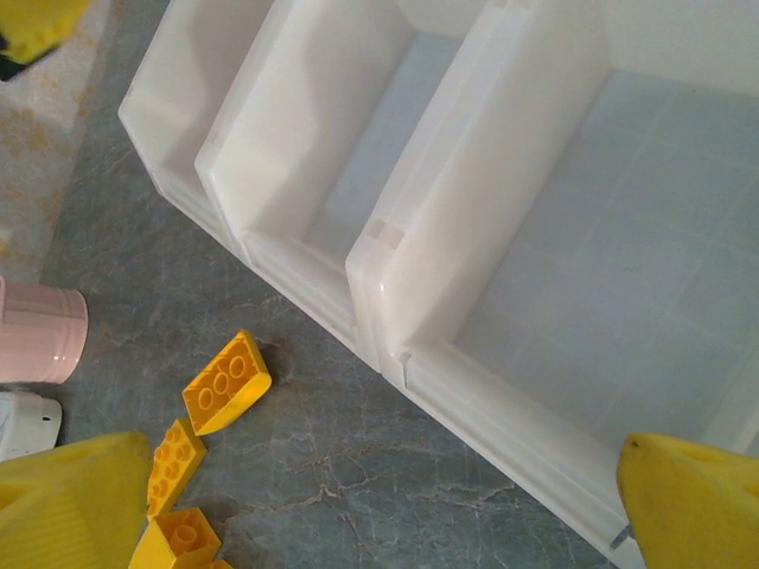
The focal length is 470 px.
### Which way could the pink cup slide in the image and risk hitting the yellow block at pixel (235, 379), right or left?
Right.

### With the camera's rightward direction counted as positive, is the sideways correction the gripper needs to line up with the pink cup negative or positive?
Negative.

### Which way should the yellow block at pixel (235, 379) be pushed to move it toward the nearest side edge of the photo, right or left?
Left.

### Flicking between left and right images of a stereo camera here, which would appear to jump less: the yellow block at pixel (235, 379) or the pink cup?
The pink cup.

